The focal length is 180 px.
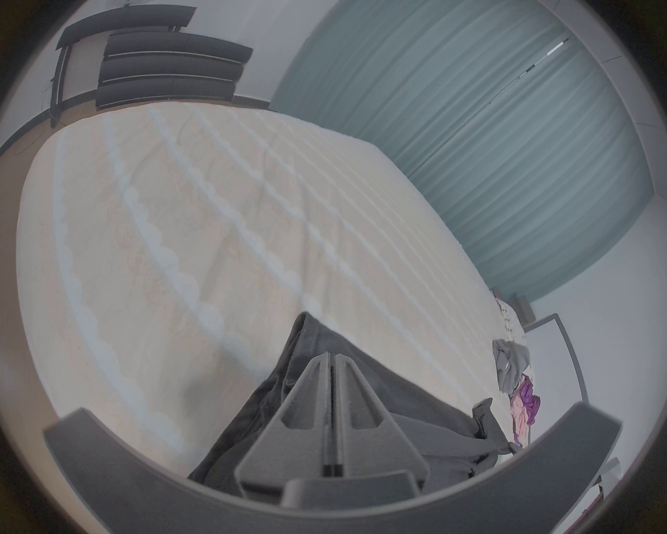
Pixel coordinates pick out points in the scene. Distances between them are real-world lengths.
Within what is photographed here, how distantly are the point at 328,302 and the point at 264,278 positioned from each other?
0.07 meters

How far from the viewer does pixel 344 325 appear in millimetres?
181

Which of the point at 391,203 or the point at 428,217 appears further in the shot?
the point at 428,217

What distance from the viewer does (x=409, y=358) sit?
0.22 meters

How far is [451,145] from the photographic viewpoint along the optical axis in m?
1.04

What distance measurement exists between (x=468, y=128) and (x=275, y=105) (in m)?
1.87

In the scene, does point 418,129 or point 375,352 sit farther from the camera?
point 418,129

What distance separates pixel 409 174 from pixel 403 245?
1.24 m

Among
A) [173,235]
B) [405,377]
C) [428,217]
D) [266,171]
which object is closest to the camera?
[173,235]

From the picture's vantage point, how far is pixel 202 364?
9.6 cm

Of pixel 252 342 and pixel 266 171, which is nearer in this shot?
pixel 252 342

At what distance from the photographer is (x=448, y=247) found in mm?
718

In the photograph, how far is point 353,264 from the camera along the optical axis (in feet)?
0.79

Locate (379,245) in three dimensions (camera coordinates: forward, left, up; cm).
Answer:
(31.4, -8.4, 3.8)

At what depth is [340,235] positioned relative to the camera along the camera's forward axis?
25.7 centimetres

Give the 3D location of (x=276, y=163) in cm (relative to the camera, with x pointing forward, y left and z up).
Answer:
(26.0, 9.1, 16.6)

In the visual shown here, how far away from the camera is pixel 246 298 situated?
0.451 feet

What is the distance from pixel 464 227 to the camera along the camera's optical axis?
1286 mm

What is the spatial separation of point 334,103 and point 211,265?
1835mm

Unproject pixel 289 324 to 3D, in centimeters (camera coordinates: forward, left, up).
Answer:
(14.9, 3.7, -4.9)

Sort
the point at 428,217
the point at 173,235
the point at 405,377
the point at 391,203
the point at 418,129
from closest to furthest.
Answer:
the point at 173,235 → the point at 405,377 → the point at 391,203 → the point at 428,217 → the point at 418,129

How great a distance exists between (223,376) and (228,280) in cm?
7.4

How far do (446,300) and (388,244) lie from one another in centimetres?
21.5
